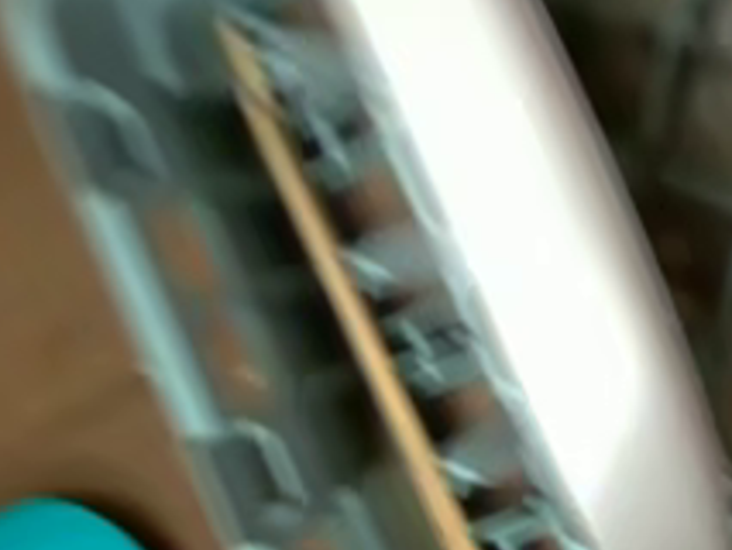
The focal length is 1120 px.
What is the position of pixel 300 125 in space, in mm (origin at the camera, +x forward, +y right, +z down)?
(352, -20, -46)

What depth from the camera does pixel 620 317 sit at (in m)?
0.137

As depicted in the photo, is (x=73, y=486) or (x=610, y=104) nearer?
(x=610, y=104)

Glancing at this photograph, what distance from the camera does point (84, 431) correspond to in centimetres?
42.0

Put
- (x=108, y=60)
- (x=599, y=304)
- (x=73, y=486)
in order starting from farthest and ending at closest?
1. (x=73, y=486)
2. (x=108, y=60)
3. (x=599, y=304)

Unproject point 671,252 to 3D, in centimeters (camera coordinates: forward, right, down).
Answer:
(31.8, 8.8, -0.6)

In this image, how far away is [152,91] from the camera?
313 mm

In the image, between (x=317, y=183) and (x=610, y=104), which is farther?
(x=317, y=183)

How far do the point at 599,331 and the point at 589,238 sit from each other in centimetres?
1.1

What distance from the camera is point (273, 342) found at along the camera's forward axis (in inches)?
12.40

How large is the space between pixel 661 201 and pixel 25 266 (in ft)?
0.782

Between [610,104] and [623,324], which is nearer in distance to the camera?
[623,324]

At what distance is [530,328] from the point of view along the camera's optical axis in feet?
0.451

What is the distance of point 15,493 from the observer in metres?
0.437

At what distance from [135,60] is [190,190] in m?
0.039

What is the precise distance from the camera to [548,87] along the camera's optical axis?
0.460 ft

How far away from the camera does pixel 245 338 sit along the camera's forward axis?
30.4cm

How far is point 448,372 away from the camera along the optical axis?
0.342 metres

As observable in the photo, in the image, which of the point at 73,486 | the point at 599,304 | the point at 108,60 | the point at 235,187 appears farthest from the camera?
the point at 73,486

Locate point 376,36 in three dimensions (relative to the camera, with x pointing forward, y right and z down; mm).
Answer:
(137, 1, -29)

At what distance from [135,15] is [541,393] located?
0.702 feet

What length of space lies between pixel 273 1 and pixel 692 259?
150mm

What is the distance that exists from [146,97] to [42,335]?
149mm
